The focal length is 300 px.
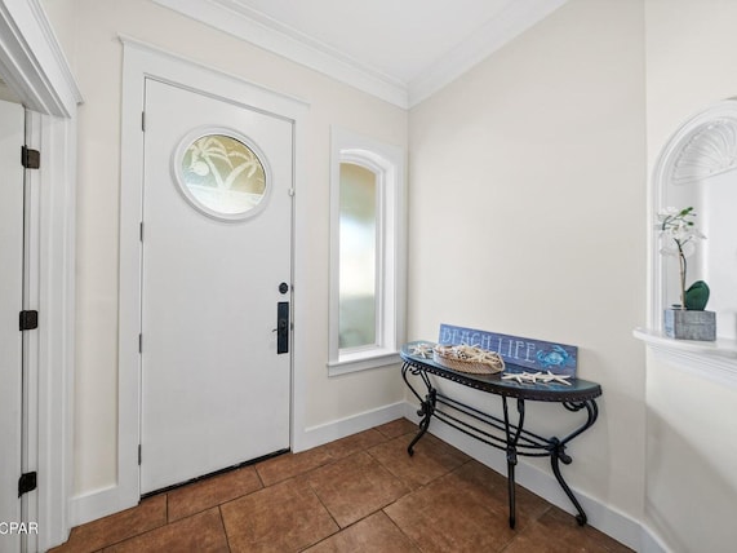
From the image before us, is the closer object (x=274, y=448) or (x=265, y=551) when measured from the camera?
(x=265, y=551)

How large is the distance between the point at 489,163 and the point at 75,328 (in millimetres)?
2701

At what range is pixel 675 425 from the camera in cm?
133

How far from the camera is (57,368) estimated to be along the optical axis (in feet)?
4.49

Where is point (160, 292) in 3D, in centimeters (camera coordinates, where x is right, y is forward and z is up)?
(-124, 172, -10)

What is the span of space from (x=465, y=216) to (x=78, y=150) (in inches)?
94.9

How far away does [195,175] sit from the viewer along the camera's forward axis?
5.97 ft

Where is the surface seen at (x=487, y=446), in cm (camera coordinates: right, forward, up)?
(82, 209, -118)

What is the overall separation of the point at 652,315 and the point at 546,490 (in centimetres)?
120

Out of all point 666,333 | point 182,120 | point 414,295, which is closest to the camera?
point 666,333

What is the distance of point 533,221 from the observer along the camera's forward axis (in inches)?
74.4

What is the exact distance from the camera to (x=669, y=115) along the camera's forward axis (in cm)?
135

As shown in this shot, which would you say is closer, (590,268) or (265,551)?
(265,551)

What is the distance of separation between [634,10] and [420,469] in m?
2.83

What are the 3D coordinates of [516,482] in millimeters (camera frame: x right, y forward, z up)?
(946, 1938, -1325)

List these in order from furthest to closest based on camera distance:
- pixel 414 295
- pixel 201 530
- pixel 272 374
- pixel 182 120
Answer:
pixel 414 295 → pixel 272 374 → pixel 182 120 → pixel 201 530

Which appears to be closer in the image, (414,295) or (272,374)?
(272,374)

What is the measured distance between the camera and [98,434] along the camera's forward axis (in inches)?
61.3

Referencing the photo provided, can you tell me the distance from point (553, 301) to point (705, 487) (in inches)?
36.7

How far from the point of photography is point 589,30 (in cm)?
165

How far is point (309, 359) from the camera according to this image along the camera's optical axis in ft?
7.42

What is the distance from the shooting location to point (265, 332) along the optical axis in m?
2.07

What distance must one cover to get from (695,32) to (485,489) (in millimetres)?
2452
